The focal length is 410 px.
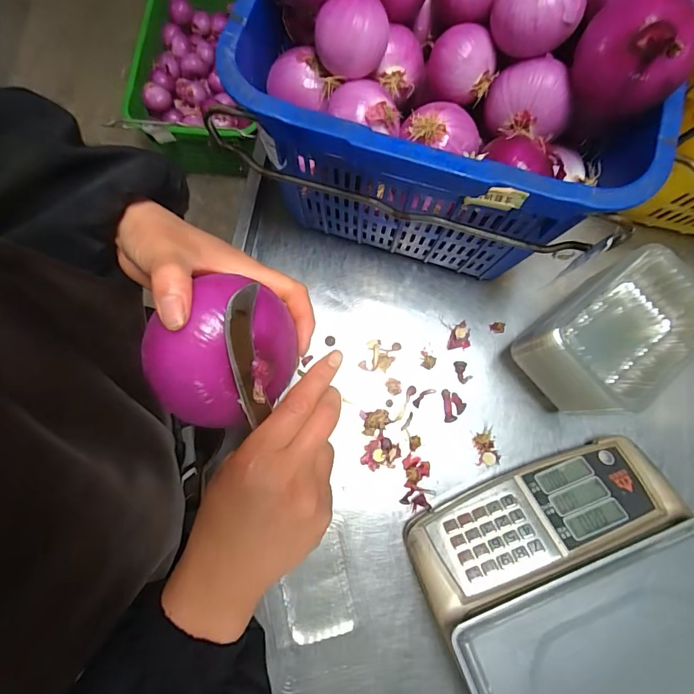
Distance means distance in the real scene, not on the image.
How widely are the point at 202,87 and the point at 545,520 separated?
148.5cm

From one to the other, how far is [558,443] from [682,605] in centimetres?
21.0

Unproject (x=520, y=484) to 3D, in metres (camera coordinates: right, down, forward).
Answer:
(0.232, 0.184, 0.559)

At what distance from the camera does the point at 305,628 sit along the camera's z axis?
0.560 meters

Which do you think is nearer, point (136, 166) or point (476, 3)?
point (136, 166)

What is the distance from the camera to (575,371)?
479 mm

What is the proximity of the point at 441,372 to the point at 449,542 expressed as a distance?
227 mm

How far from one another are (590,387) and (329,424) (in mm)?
358

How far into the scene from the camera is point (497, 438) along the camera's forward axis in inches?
23.84

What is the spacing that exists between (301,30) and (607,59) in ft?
0.969

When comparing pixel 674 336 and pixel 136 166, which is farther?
pixel 674 336

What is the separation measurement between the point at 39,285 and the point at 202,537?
16.9 centimetres

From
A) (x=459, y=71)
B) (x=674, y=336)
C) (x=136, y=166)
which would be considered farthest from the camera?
(x=674, y=336)

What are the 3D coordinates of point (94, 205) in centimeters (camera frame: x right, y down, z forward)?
(-15.6, -8.8, 25.1)

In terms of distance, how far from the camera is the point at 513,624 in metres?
0.470

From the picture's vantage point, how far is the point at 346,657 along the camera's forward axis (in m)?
0.550

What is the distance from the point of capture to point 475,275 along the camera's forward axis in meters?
0.630

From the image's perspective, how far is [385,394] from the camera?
1.992 ft

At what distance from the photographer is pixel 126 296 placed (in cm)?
26.0

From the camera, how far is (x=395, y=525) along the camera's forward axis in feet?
1.910

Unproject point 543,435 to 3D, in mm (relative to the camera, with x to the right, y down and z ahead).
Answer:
(288, 128, 608)

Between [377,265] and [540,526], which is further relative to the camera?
[377,265]

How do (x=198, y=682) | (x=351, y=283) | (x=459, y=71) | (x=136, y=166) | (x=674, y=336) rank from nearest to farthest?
(x=198, y=682) < (x=136, y=166) < (x=459, y=71) < (x=674, y=336) < (x=351, y=283)
